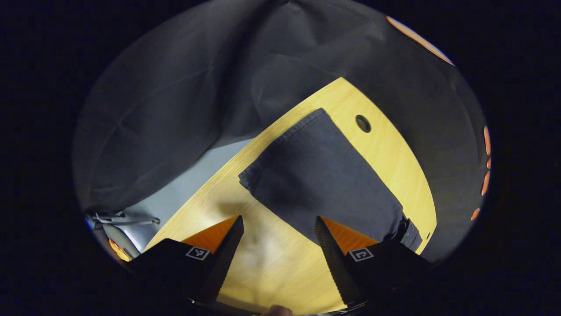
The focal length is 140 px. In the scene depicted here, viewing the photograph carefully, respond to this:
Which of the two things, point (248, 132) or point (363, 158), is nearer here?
point (363, 158)

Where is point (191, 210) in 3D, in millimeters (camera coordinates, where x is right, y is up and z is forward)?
(-156, -99, 197)

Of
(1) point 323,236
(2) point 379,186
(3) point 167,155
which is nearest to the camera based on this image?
(1) point 323,236

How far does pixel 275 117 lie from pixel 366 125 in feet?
1.704

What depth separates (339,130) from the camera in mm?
299

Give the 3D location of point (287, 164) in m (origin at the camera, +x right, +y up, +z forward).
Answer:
(0.014, -0.006, 0.253)

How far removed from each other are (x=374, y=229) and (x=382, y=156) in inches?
8.80

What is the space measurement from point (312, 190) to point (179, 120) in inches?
23.72

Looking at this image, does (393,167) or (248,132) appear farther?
(248,132)

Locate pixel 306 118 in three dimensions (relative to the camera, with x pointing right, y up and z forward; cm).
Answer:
(5.6, 10.3, 28.1)

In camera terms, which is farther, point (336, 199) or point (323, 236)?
point (336, 199)

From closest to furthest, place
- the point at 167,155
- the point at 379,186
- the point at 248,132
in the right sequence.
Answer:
the point at 379,186 < the point at 167,155 < the point at 248,132

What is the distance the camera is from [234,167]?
23.5 cm

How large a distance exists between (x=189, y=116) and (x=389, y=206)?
0.821 metres

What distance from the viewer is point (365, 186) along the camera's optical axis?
0.278m

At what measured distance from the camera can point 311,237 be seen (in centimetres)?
22.5

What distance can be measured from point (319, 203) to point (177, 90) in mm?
587

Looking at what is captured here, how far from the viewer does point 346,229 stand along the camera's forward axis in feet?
0.360

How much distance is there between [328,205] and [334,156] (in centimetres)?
11.4

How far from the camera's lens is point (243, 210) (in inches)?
8.56

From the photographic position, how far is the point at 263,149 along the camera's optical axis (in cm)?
25.1

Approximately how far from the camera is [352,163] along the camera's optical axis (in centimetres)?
28.4

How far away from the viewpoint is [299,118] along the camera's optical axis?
287 mm
